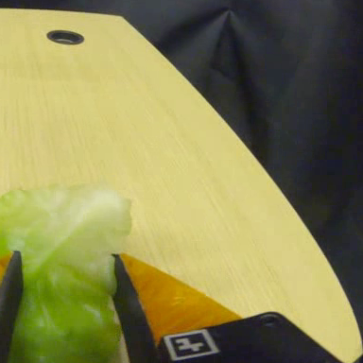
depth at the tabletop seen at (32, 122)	9.6 inches
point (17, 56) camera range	12.6 inches
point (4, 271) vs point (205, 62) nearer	point (4, 271)
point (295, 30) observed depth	23.1 inches
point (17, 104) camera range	10.0 inches
